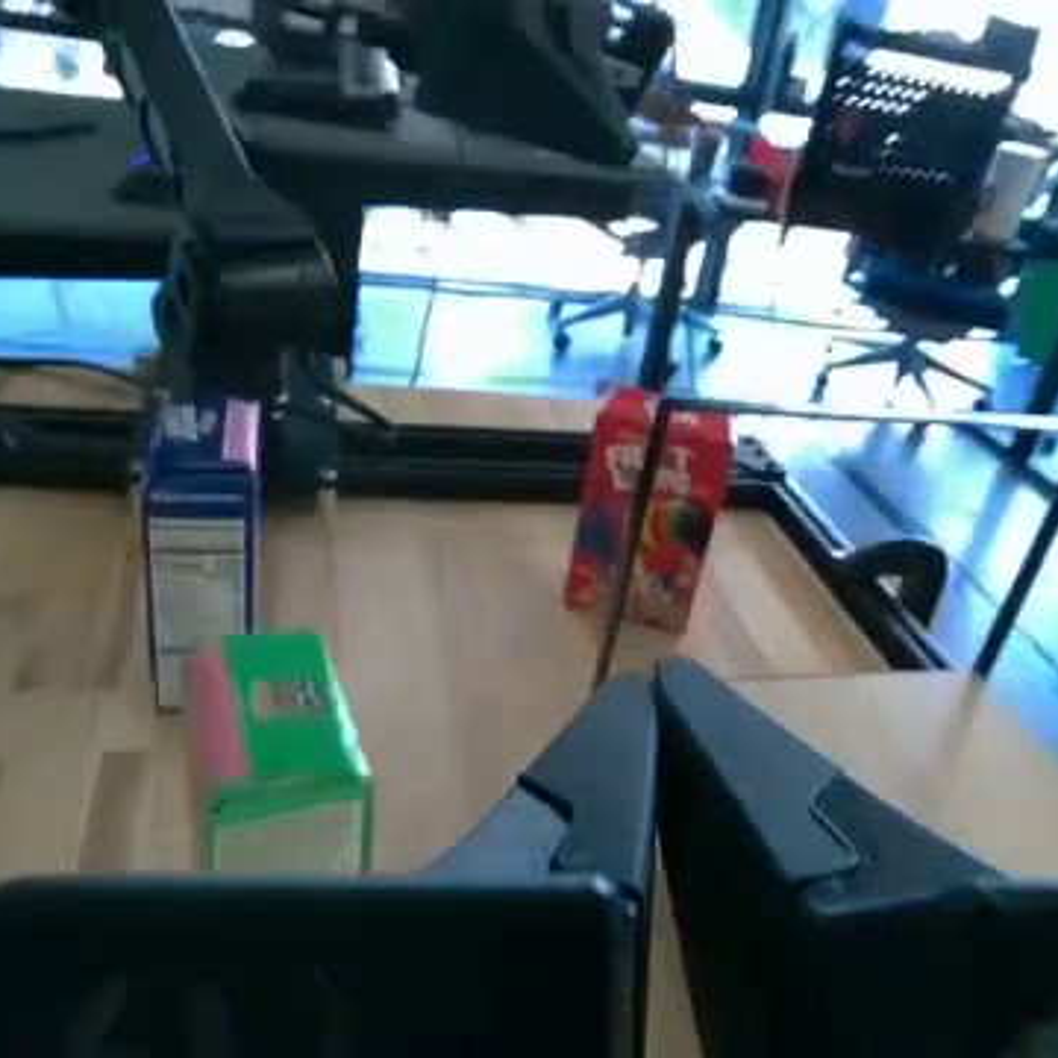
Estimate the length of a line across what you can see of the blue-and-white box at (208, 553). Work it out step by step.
Real size: about 4.2 cm
Opposite edges: (145, 553), (257, 553)
Size in pixels = 257 - 145 = 112 px
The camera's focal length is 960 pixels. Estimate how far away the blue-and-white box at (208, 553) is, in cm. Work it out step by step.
Distance = focal length * real size / size in pixels = 960 * 4.2 / 112 = 36.0 cm
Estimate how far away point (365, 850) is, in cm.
25.7
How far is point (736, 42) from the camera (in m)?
3.526
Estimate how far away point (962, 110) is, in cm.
220.6
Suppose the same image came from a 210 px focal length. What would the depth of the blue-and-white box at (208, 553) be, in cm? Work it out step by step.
Distance = focal length * real size / size in pixels = 210 * 4.2 / 112 = 7.9 cm
